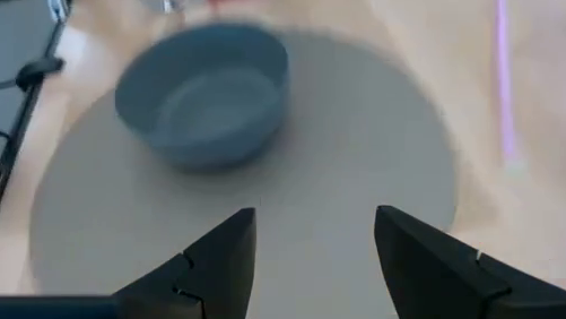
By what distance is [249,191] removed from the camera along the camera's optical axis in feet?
1.038

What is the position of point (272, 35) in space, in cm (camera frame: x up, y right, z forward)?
(11.8, -1.0, 34.7)

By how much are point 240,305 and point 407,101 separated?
1.027 feet

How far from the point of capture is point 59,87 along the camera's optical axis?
1.492 ft

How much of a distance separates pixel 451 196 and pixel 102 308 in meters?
0.294

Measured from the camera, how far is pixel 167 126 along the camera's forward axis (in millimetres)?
375

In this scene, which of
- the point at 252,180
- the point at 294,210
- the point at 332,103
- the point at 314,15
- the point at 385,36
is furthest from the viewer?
the point at 314,15

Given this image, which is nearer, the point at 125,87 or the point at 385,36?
the point at 125,87

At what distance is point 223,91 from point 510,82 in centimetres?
28.6

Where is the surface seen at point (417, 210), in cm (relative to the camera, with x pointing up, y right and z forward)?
(-4.0, 10.4, 28.4)

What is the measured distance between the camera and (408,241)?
0.084 metres

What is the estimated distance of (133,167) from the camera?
0.352m

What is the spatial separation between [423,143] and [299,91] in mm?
135

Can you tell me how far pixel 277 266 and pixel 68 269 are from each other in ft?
0.572

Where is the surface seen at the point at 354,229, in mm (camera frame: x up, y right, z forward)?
(-54, 55, 283)

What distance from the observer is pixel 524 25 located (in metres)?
0.394

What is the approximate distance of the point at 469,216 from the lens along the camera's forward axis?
275 millimetres

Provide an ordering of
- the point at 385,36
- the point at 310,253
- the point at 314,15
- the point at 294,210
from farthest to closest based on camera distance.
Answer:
1. the point at 314,15
2. the point at 385,36
3. the point at 294,210
4. the point at 310,253

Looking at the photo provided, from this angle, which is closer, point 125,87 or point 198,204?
point 198,204

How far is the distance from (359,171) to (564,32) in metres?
0.276

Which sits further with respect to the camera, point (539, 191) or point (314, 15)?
point (314, 15)

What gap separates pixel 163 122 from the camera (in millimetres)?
374

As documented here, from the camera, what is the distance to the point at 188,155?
298mm
